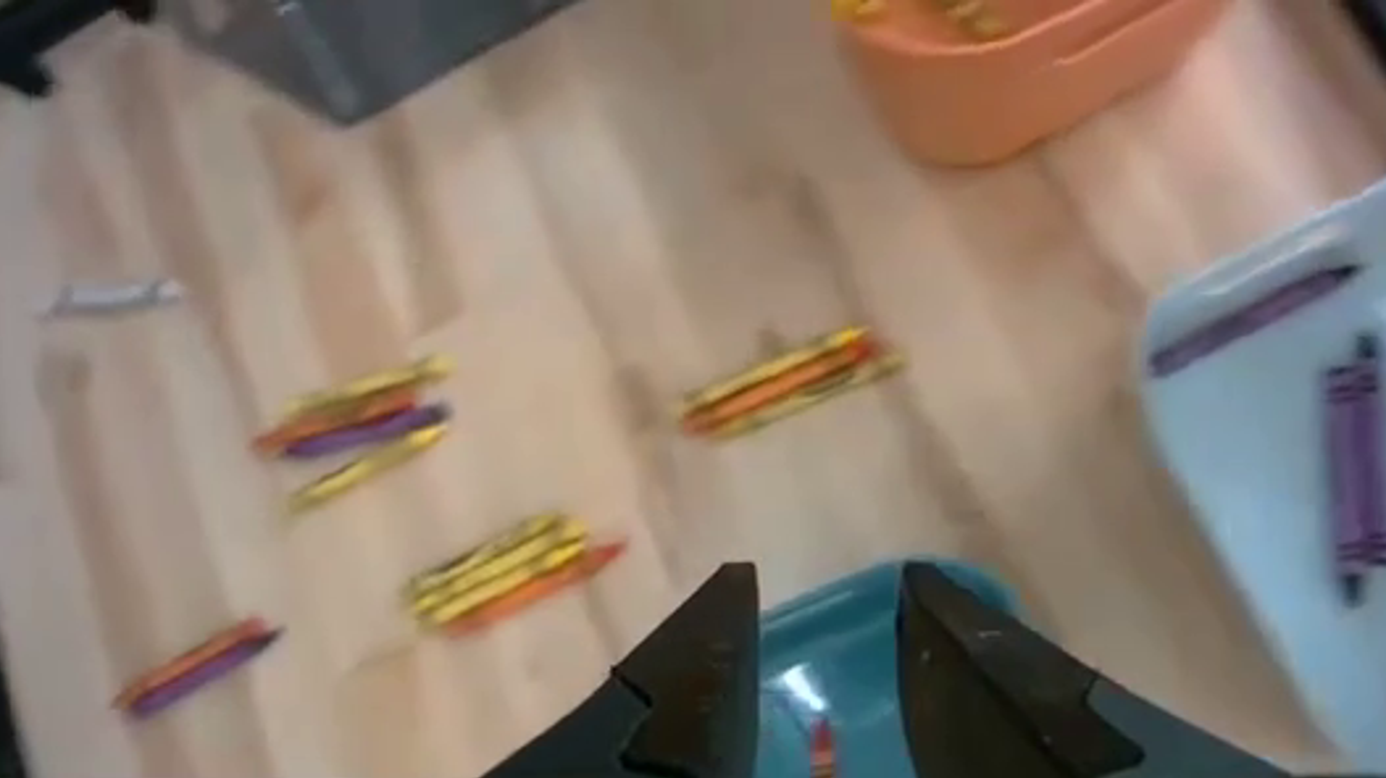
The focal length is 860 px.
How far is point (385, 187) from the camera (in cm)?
44.4
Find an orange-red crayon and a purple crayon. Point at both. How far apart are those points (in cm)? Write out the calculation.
Orange-red crayon: at (585, 566), depth ≈ 39.0 cm
Purple crayon: at (1284, 300), depth ≈ 33.6 cm
Offset across the image ≈ 30.9 cm
Depth offset = 39.0 − 33.6 = 5.4 cm
Distance = √(offset across the image² + depth offset²) = √(30.9² + 5.4²) = 31.4 cm
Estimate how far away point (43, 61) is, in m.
0.508
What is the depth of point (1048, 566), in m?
0.351
